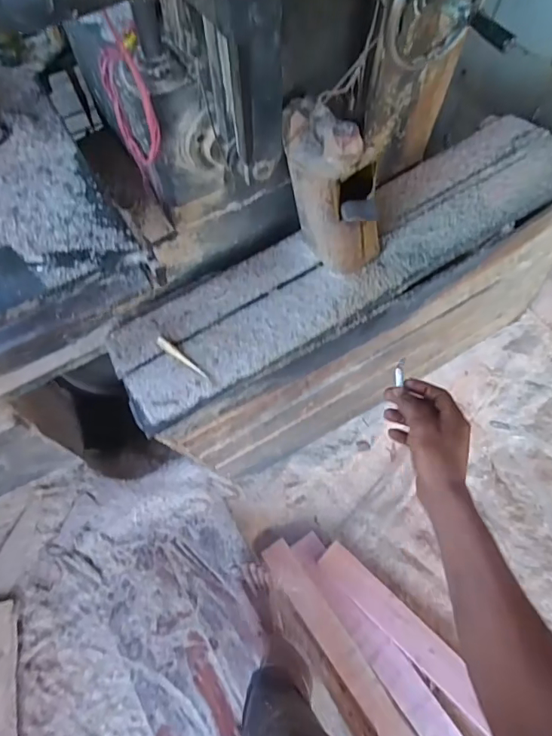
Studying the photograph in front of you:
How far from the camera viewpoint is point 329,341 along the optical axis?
94.0 centimetres

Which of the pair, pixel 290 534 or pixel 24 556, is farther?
pixel 290 534

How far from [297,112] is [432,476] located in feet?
2.16

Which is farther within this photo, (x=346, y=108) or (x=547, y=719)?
(x=346, y=108)

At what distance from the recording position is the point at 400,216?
102.8cm

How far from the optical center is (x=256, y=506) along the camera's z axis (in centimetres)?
145.5

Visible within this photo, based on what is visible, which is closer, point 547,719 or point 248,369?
point 547,719

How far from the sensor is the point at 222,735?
1129 millimetres

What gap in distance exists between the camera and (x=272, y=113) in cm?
63.0

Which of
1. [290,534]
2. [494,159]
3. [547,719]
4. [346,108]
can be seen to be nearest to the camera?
[547,719]

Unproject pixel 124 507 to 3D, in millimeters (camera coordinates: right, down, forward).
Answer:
(-437, 400, 1342)

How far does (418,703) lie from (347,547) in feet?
1.41

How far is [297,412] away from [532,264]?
2.369 feet

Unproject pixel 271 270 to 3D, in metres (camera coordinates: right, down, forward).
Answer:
(-0.011, -0.212, 1.015)

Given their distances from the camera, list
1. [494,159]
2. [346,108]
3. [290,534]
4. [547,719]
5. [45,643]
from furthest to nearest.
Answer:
[290,534]
[45,643]
[494,159]
[346,108]
[547,719]

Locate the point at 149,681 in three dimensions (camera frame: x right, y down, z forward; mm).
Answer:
(-319, 791, 1178)

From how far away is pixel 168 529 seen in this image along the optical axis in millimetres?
1336

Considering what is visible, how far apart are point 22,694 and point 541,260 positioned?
1728 millimetres

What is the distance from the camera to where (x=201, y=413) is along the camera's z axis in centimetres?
93.2

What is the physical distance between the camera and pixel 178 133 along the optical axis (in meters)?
0.75

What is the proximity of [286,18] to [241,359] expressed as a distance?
21.70 inches

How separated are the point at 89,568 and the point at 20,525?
22.6 centimetres

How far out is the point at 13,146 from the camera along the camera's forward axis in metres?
0.84
